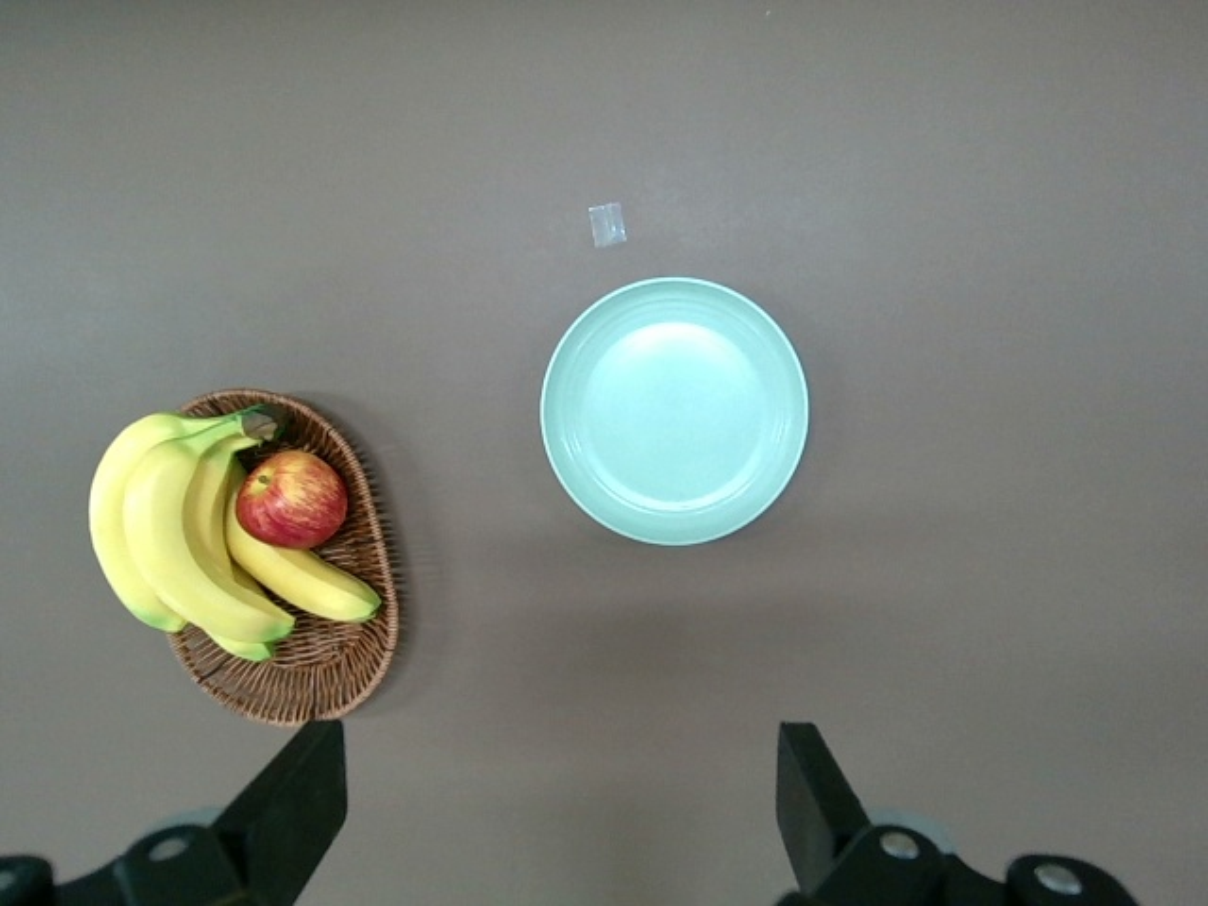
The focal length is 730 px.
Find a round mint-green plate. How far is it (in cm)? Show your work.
Pixel: (672, 395)
Edges: (540, 411), (806, 411)
Size in the image = 806 - 540 = 266 px
Actual size ~ 19.6 cm
Distance = focal length * actual size / size in the image = 730 * 19.6 / 266 = 53.8 cm
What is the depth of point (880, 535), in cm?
55.7
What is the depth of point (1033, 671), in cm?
55.8
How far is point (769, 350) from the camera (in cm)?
53.5
